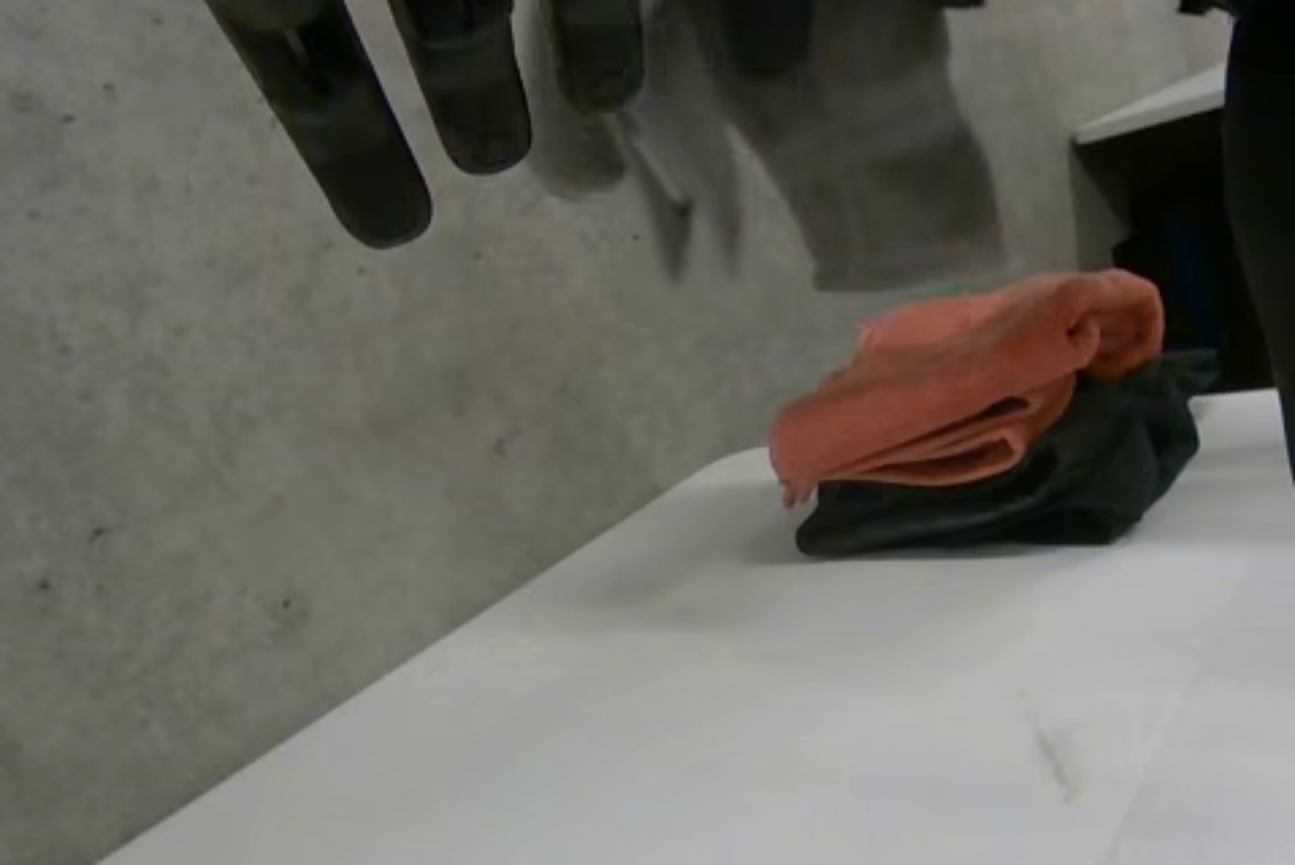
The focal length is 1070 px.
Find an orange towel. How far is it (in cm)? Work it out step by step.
Location: (949, 389)
Edge pixels: (774, 430), (1160, 344)
Size in the image = sqrt((1160 - 774)^2 + (430 - 344)^2) = 395 px
True size ≈ 22.4 cm
Depth = focal length * true size / size in the image = 1070 * 22.4 / 395 = 60.7 cm
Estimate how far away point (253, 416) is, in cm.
67.8
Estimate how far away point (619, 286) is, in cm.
93.2
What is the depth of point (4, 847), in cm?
56.3
